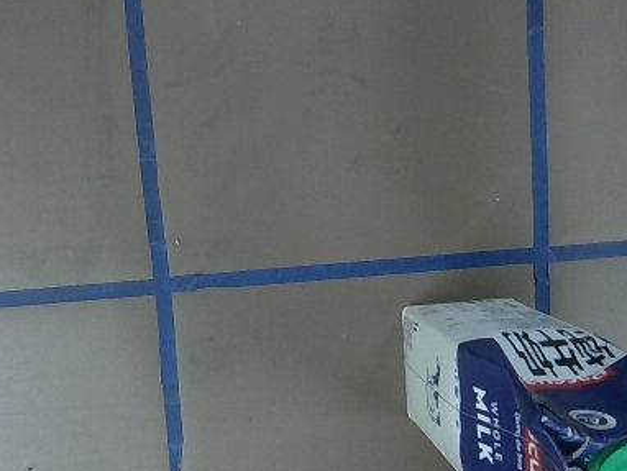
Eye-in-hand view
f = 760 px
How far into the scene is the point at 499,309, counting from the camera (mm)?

445

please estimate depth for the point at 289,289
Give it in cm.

47.4

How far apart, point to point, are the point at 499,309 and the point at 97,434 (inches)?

10.1

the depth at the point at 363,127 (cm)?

47.2

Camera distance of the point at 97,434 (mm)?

468

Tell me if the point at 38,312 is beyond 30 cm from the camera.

Yes.

